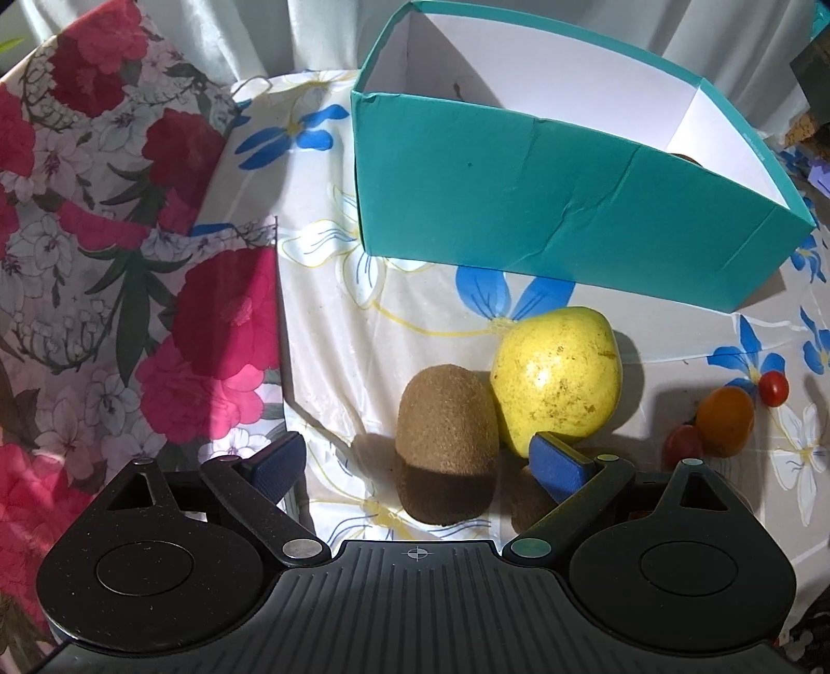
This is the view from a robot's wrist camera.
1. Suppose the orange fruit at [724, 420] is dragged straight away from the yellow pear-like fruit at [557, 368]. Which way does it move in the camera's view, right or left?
right
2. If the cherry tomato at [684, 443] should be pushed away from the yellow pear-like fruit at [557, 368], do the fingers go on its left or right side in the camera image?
left
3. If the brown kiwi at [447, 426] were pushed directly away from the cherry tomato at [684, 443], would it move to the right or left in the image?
left
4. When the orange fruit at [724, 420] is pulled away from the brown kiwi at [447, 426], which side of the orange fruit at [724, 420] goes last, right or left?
left
